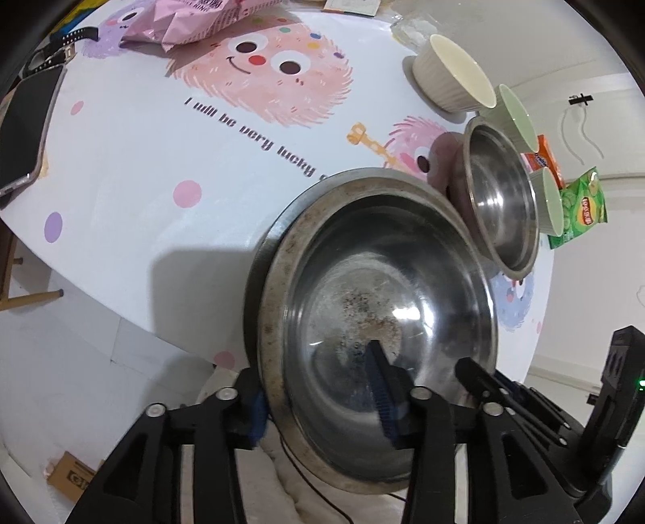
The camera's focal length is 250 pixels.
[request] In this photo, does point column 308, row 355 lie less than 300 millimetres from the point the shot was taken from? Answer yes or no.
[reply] Yes
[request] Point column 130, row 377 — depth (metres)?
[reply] 0.715 metres
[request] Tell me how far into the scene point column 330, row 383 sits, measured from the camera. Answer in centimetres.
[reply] 15.4 centimetres
